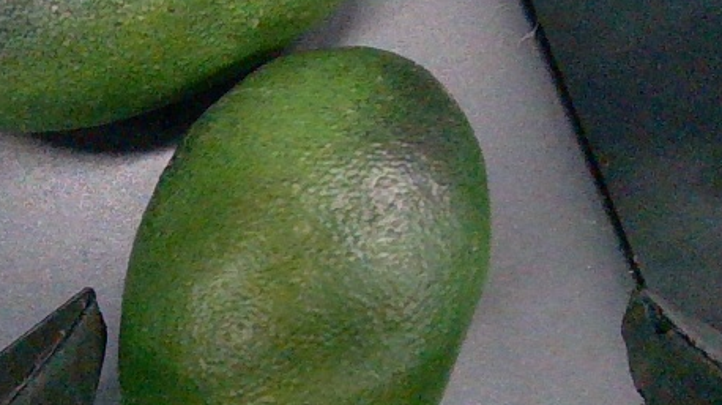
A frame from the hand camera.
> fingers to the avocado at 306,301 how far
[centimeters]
roughly 1.6cm
